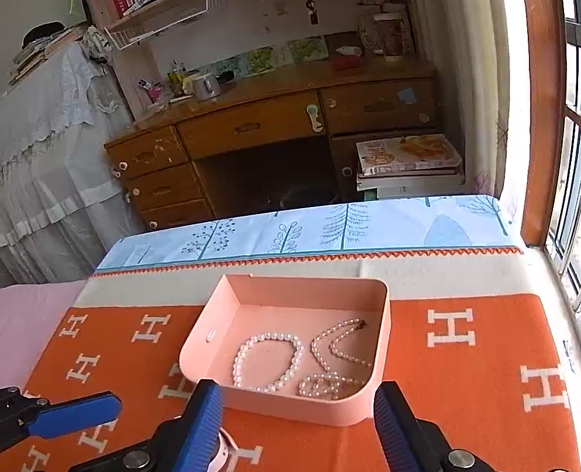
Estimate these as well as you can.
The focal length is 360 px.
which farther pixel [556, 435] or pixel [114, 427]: pixel [114, 427]
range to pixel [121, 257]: 59.2 cm
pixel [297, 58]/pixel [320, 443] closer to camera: pixel [320, 443]
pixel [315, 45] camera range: 141.3 cm
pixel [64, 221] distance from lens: 137.6 cm
